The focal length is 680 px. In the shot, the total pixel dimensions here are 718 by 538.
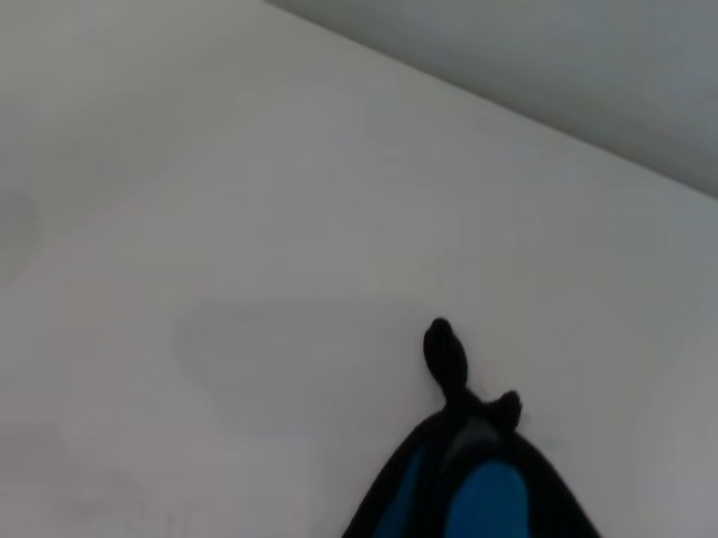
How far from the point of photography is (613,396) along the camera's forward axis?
0.913ft

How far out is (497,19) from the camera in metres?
0.367

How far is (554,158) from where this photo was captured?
36.5 centimetres

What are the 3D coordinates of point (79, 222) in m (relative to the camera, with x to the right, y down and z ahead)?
(-0.136, -0.023, 0.325)

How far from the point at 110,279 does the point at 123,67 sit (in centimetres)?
16.0

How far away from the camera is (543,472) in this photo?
0.853ft

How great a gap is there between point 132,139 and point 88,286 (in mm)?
98

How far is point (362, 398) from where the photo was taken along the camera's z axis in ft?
0.894

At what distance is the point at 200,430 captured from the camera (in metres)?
0.261

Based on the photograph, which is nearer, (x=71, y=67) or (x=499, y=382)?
(x=499, y=382)

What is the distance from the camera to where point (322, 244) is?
1.053ft

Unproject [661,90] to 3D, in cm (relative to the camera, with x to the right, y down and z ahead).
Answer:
(14.5, -8.9, 33.8)

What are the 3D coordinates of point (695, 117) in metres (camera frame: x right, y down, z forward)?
(0.162, -0.076, 0.338)

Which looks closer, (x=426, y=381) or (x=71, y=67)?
(x=426, y=381)

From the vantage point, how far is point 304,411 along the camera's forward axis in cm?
26.7

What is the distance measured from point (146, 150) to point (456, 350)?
0.194 meters

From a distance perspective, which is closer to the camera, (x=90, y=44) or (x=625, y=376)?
(x=625, y=376)

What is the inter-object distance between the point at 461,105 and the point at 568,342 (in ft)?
0.528

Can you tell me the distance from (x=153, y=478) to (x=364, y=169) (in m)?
0.183

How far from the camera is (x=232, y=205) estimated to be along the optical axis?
0.334m

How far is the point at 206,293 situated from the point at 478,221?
13.5 cm
